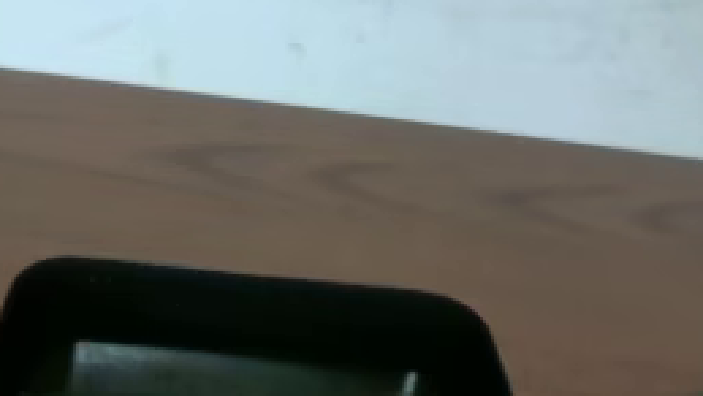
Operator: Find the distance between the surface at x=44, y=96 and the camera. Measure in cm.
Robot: I'd estimate 54.6 cm.
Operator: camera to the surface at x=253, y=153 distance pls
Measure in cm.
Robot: That's 52.7 cm.
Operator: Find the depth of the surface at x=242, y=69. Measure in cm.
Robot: Close to 57.9 cm.
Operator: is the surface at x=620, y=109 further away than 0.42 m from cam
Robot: Yes
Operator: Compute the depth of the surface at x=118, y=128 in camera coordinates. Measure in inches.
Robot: 20.6 in or so.
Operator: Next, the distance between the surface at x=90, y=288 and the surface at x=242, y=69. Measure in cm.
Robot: Best guess: 27.1 cm.
